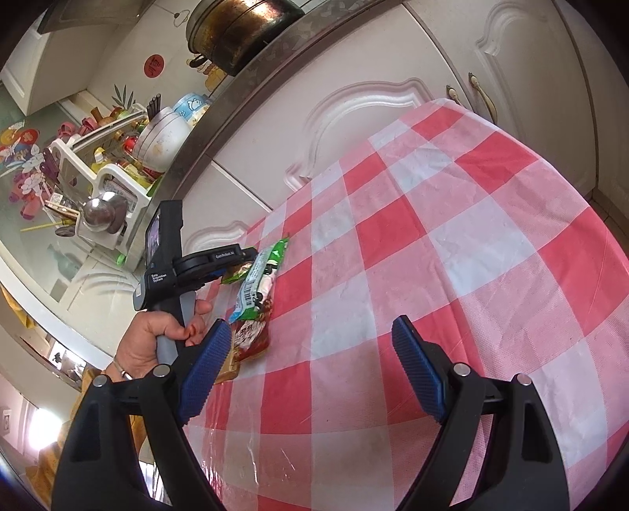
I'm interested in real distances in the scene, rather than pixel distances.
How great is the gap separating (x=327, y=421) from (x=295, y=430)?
29 millimetres

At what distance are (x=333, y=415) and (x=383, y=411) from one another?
0.115ft

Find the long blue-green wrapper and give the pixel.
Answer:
(259,282)

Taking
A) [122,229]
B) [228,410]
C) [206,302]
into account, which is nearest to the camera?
[228,410]

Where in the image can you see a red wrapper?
(251, 337)

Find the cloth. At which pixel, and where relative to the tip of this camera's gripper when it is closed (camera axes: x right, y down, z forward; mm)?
(453, 236), offset (92, -50, 9)

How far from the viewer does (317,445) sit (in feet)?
0.39

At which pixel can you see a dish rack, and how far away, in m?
(118, 173), 0.366 m

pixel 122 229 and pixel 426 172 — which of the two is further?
pixel 122 229

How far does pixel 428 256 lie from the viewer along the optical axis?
14.5 cm

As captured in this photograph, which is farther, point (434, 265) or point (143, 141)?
point (143, 141)

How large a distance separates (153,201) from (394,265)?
0.46m

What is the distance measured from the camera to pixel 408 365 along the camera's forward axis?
0.09 metres

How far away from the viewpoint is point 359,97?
29.7cm

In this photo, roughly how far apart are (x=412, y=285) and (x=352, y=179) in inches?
6.96

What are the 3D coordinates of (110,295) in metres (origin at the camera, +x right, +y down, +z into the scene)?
(-0.581, 0.112, 0.512)

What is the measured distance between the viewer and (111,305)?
0.50 m

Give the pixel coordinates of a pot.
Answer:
[240, 32]

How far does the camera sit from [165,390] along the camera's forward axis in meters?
0.06

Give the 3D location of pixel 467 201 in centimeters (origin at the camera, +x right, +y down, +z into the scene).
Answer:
(11.1, -3.9, 14.2)

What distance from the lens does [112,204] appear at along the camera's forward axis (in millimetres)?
390

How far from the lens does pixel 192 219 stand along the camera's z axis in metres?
0.46
